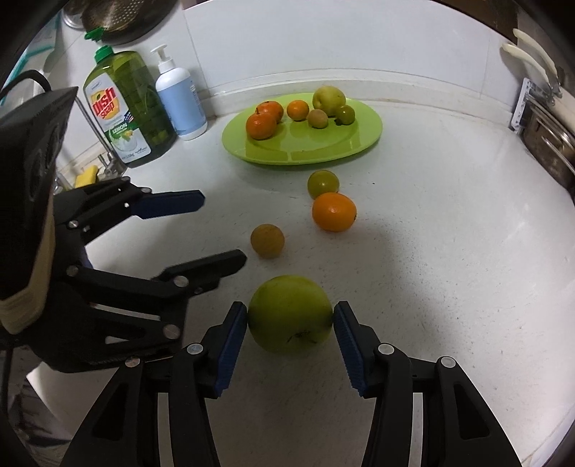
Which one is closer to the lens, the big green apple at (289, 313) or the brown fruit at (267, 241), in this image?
The big green apple.
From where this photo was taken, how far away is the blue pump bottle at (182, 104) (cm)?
About 26.8 centimetres.
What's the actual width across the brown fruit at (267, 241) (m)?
About 0.027 metres.
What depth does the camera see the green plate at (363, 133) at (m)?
About 0.242 metres.
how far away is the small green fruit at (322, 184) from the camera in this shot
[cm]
About 19.0 centimetres.
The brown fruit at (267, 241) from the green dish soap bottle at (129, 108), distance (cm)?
About 31.8 centimetres.
